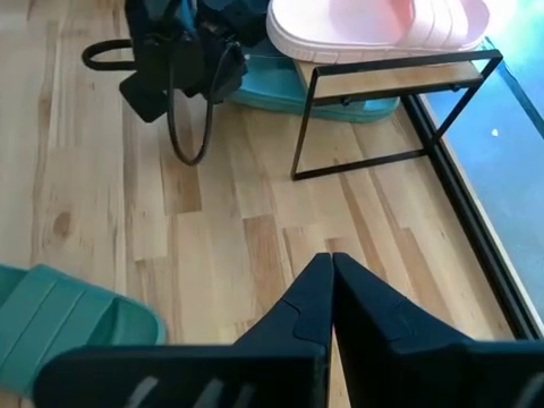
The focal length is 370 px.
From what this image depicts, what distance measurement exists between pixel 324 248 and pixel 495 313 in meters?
0.213

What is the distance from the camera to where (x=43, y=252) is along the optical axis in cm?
41.2

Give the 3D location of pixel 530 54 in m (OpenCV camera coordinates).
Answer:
(1.481, -0.854, 1.977)

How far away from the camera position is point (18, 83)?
20.54 inches

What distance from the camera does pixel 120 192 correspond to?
0.452 m

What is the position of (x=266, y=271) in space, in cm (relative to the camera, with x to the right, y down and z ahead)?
(-0.5, 7.6, 41.7)

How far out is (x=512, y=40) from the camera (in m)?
2.028

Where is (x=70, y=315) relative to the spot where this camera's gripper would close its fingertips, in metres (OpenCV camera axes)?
(-0.193, 0.078, 0.224)

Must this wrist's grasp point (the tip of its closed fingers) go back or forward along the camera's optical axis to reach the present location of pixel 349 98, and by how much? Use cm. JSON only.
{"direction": "forward", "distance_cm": 24.7}

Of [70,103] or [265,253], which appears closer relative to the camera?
[265,253]

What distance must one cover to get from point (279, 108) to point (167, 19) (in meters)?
0.222

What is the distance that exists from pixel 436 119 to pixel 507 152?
1.403 meters

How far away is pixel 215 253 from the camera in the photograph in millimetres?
423

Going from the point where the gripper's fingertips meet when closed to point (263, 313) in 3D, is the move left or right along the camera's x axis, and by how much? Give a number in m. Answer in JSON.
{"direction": "left", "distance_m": 0.028}

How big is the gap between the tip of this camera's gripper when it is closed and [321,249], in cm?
32.9

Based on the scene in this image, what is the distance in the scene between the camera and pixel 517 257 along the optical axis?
136.4 cm

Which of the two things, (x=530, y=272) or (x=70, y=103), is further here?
(x=530, y=272)

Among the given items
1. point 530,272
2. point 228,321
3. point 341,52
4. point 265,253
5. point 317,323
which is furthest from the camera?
point 530,272

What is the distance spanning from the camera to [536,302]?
1.280 m

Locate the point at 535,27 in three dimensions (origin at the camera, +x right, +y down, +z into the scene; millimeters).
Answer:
(1607, -1077, 2104)

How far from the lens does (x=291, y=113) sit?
1.730ft

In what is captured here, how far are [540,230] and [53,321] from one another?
1701 mm

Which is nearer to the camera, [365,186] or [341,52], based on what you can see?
[341,52]

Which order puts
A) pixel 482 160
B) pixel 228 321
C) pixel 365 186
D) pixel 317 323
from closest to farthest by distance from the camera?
1. pixel 317 323
2. pixel 228 321
3. pixel 365 186
4. pixel 482 160

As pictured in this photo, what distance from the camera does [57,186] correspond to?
0.451 meters

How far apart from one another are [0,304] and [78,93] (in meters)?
0.293
